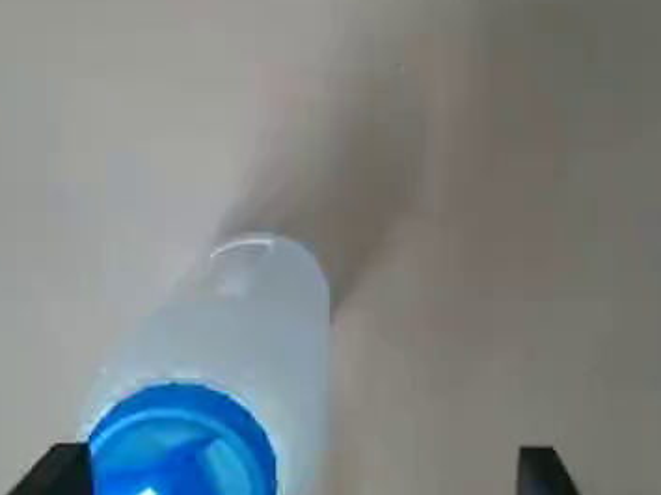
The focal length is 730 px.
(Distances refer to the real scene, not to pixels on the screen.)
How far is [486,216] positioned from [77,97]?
0.261 m

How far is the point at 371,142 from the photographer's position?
441 millimetres

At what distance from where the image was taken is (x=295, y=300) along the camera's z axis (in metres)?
0.360

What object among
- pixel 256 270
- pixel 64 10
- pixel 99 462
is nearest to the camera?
pixel 99 462

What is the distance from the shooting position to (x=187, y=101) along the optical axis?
43.8 cm

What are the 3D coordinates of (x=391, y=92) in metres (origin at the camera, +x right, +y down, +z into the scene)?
(0.037, -0.095, 0.436)

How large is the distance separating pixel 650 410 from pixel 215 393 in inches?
13.71

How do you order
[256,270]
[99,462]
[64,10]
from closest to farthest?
[99,462]
[256,270]
[64,10]

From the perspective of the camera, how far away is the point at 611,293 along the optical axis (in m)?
0.456

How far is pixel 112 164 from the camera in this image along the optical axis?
445mm

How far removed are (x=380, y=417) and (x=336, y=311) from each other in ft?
0.251

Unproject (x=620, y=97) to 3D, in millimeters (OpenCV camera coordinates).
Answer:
(178, -92, 435)

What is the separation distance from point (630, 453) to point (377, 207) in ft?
0.769

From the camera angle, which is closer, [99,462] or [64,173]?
[99,462]

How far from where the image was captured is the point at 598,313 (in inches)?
18.05

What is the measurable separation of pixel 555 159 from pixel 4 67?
0.340 m

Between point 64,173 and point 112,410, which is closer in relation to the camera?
point 112,410

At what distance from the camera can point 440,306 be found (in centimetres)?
45.8

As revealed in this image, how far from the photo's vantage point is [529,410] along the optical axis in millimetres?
470

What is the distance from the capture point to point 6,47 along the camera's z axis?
0.433m

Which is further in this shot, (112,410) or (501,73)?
(501,73)

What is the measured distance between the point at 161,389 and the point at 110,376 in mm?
34

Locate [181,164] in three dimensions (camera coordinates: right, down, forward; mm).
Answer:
(-91, -51, 445)
